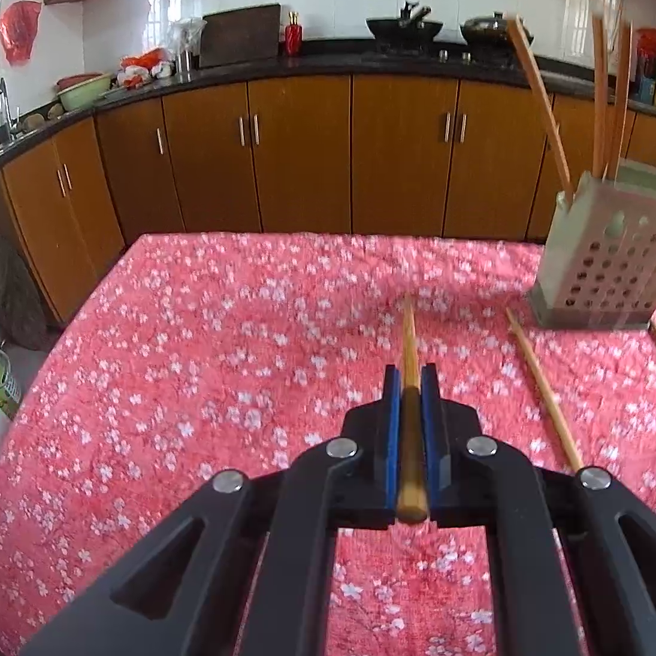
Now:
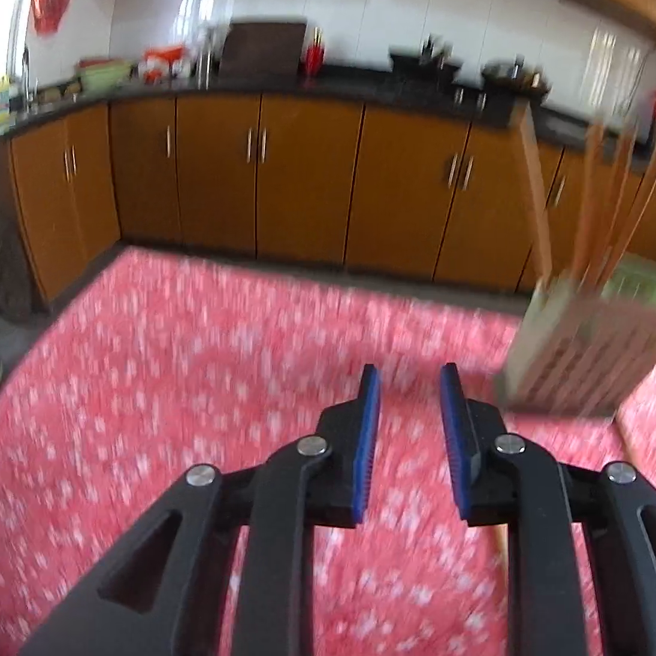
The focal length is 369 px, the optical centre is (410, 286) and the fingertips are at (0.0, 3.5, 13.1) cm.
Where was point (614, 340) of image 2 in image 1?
[638, 244]
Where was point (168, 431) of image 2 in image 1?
[209, 392]
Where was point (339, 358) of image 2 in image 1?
[374, 293]
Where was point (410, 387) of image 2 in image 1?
[449, 314]
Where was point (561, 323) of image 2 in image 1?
[590, 225]
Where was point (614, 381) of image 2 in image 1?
[643, 288]
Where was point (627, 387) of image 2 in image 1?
out of view
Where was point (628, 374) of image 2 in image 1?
out of view
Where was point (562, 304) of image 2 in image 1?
[587, 202]
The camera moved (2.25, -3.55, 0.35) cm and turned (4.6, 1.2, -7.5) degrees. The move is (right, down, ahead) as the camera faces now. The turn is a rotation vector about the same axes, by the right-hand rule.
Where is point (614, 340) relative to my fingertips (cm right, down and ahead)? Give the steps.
Match in image 1: (638, 244)
Lens distortion: too large to triangulate
Estimated depth ~ 25.4 cm
Right of the camera ~ 15.9 cm
Down from the camera ~ 4.2 cm
Offset = (right, down, depth) - fingertips = (15.9, 4.2, 25.4) - (0.0, 3.5, 13.1) = (15.9, 0.7, 12.3) cm
Between the fingers? no
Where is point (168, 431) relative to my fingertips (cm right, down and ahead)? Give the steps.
Match in image 1: (209, 392)
Lens distortion: too large to triangulate
Estimated depth ~ 22.2 cm
Right of the camera ~ -18.5 cm
Down from the camera ~ 11.1 cm
Offset = (right, down, depth) - fingertips = (-18.5, 11.1, 22.2) - (0.0, 3.5, 13.1) = (-18.5, 7.6, 9.1) cm
Between the fingers? no
